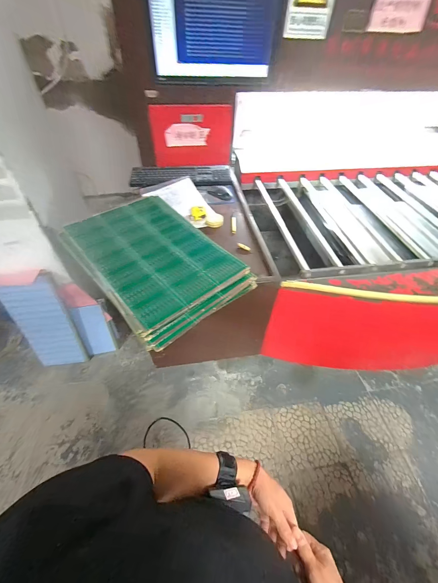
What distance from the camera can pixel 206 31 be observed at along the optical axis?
88.3 cm

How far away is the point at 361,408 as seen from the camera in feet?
4.656

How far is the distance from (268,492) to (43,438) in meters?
1.305

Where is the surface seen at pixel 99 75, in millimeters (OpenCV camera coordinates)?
(-936, -1695, 1967)

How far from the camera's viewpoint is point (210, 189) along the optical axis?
106.3 centimetres

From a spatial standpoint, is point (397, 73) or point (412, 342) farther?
point (412, 342)

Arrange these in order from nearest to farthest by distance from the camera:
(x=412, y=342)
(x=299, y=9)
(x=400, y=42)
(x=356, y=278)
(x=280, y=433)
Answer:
(x=356, y=278), (x=299, y=9), (x=400, y=42), (x=280, y=433), (x=412, y=342)

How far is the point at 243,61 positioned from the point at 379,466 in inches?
74.89

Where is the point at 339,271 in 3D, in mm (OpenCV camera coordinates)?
(379, -62, 789)

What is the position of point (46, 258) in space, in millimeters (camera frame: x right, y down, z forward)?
(-790, -150, 1154)

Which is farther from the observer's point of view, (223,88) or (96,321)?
(96,321)

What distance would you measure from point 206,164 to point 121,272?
770 mm

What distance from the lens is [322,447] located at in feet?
4.170

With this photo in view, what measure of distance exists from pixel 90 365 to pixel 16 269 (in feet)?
2.238

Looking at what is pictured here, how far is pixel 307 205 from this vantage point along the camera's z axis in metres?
1.219

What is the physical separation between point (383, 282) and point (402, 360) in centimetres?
116.9

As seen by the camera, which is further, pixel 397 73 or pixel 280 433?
pixel 280 433

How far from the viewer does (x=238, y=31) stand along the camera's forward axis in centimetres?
89.4

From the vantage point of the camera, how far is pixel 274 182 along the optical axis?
1194 millimetres

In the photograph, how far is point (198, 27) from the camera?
87.2 cm

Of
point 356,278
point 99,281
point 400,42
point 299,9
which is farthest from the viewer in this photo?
point 400,42

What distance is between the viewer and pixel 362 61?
3.193 feet

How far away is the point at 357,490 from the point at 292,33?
1910 millimetres
